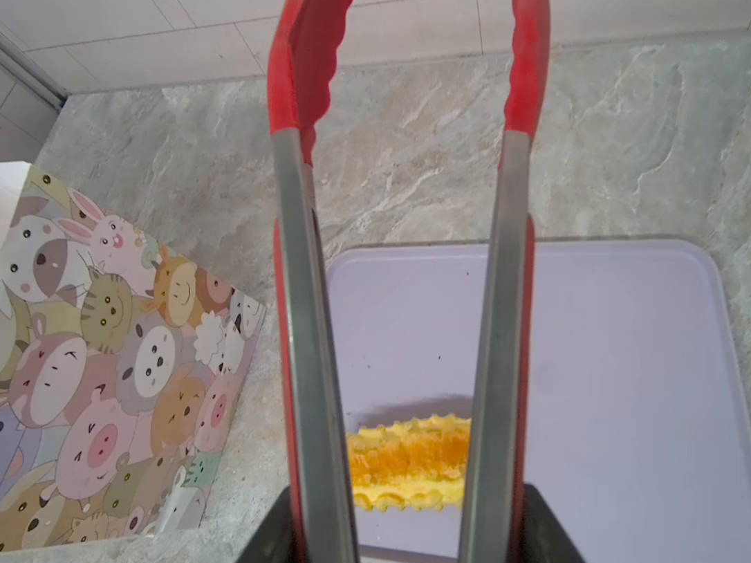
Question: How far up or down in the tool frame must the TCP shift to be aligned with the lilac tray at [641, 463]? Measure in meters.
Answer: down: 0.227

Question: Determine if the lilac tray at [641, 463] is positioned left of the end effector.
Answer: Nope

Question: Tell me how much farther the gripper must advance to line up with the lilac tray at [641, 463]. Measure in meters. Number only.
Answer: 0.199

